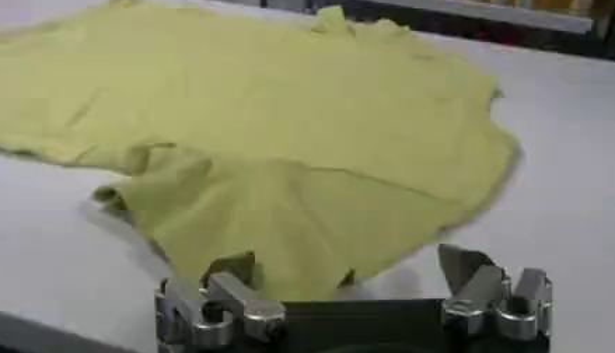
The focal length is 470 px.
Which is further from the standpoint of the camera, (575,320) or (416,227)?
(416,227)

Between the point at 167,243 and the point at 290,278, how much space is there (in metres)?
0.065

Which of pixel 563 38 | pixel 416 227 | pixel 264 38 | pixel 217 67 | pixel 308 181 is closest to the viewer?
pixel 416 227

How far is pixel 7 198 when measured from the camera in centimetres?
27.7

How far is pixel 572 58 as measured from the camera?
609mm

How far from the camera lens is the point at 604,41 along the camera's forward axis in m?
1.132

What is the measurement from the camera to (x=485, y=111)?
420 millimetres

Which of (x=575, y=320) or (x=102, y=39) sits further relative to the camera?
(x=102, y=39)

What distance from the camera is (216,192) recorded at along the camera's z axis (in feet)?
0.892

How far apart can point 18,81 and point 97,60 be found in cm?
7.6

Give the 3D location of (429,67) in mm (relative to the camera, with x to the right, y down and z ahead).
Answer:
(140, -124, 521)

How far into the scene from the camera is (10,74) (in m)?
0.428

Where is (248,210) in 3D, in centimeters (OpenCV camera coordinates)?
(-3.2, 1.9, 26.1)

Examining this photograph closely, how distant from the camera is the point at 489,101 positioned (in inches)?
17.56

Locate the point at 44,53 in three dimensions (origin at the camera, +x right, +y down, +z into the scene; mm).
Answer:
(-265, -124, 480)

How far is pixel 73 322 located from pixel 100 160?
13.6cm

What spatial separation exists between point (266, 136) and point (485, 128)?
18.6cm

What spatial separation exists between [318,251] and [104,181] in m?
0.148

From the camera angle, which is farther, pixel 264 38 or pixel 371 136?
pixel 264 38

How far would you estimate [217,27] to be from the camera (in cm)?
60.4

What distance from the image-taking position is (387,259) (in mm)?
245

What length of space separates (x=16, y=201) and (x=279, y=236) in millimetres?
155

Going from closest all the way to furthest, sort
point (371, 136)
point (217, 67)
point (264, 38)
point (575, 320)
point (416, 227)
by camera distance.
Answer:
1. point (575, 320)
2. point (416, 227)
3. point (371, 136)
4. point (217, 67)
5. point (264, 38)
